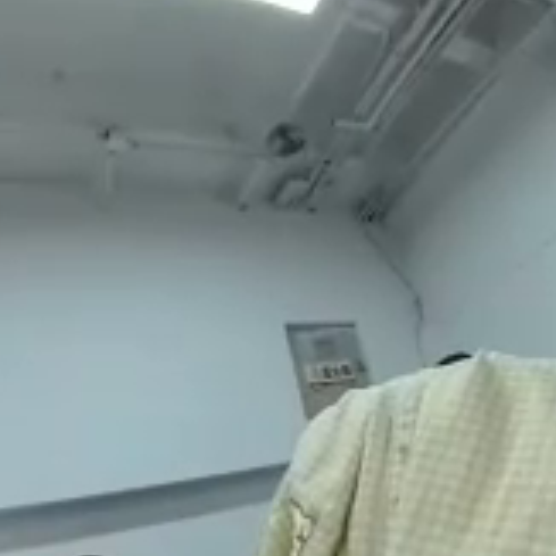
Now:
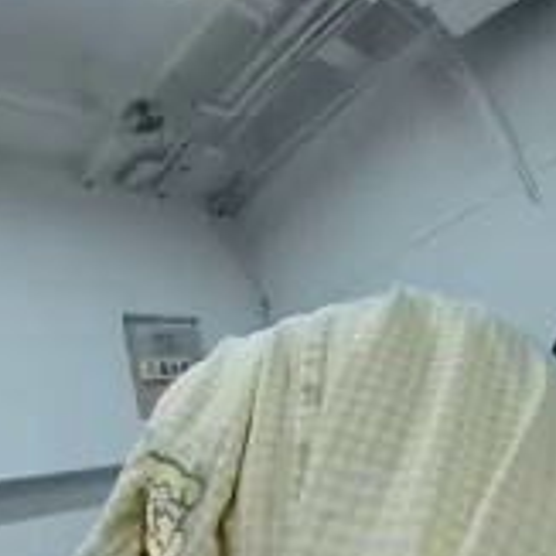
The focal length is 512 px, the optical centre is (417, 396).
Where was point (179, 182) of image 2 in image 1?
[326, 195]
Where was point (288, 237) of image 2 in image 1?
[435, 237]
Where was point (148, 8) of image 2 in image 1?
[272, 39]
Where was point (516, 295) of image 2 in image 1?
out of view
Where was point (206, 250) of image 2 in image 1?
[359, 257]
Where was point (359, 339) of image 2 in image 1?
[445, 404]
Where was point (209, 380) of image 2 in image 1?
[331, 433]
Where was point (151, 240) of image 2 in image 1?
[306, 253]
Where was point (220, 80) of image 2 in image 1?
[352, 94]
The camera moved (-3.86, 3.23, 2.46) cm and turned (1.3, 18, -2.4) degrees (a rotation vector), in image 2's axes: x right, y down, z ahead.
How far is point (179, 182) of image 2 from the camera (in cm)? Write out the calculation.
Match in image 1: (326, 195)
Lens distortion: too large to triangulate
Depth by eye ≈ 281.2 cm
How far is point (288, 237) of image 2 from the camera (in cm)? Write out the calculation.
Match in image 1: (435, 237)
Lens distortion: too large to triangulate
Depth by eye ≈ 300.2 cm
